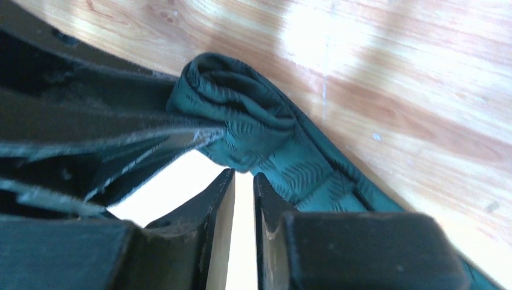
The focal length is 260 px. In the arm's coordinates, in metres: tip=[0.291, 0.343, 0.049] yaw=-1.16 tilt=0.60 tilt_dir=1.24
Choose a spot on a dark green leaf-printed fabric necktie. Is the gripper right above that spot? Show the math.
Dark green leaf-printed fabric necktie: at (274, 144)
Where the gripper would land: (252, 164)
Offset right in the picture: about 0.011 m
Offset up in the picture: about 0.014 m
Picture right, in the arm's axes = (cos(yaw), sin(yaw)) = (cos(-1.16), sin(-1.16)) = (0.399, -0.917)
Picture up, in the arm's axes = (-sin(yaw), cos(yaw)) = (0.917, 0.399)
Move = offset right * picture right + offset up * picture up = 0.011 * (0.399, -0.917) + 0.014 * (0.917, 0.399) = (0.017, -0.005) m
Target = tip + move = (0.291, 0.343) + (0.017, -0.005) = (0.308, 0.338) m
Length of the move = sqrt(0.017^2 + (-0.005)^2) = 0.018 m
Lined up (within 0.02 m)? 0.018 < 0.02, so yes
